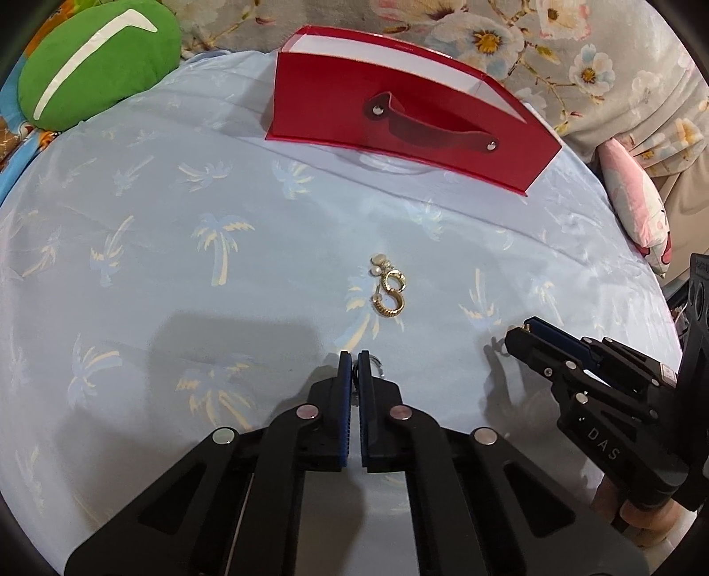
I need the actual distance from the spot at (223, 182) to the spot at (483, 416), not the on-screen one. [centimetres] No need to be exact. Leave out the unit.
24

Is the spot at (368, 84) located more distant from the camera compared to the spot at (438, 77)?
No.

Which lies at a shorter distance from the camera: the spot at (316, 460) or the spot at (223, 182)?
spot at (316, 460)

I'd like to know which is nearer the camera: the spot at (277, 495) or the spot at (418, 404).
spot at (277, 495)

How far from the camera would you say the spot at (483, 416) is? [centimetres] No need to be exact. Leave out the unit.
13

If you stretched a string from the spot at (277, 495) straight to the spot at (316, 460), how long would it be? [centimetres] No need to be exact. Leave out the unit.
2

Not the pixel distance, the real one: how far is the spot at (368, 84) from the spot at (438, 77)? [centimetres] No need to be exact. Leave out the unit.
29

